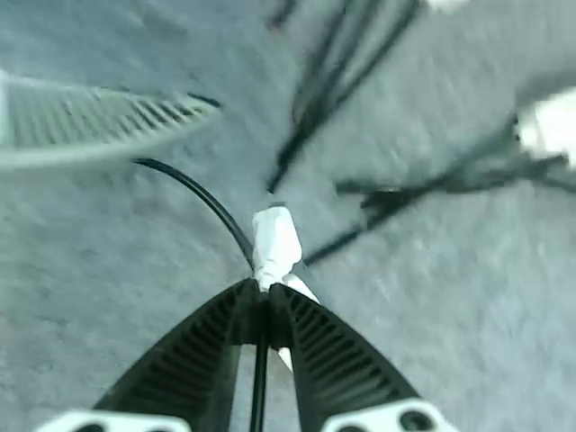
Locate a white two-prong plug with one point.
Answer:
(276, 246)

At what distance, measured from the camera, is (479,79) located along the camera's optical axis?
223mm

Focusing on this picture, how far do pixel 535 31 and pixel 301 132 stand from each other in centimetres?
14.6

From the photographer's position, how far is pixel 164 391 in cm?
8.2

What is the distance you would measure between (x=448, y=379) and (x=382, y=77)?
16.5 cm

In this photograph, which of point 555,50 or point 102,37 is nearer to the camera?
point 102,37

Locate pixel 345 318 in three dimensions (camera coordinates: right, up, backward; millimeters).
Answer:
(25, -53, -213)

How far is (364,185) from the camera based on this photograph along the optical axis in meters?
0.21

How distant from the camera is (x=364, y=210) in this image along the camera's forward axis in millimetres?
213

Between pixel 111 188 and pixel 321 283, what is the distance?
11.4cm

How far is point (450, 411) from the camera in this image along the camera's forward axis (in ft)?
0.72

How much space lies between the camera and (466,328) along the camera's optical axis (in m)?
0.22

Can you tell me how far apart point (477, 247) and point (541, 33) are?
12.7cm

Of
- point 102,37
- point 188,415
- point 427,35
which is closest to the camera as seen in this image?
point 188,415

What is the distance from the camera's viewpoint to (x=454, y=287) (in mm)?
220

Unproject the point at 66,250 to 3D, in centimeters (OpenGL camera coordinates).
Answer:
(-11.0, -1.6, -19.4)

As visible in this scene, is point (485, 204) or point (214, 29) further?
point (485, 204)

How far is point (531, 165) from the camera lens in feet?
0.74
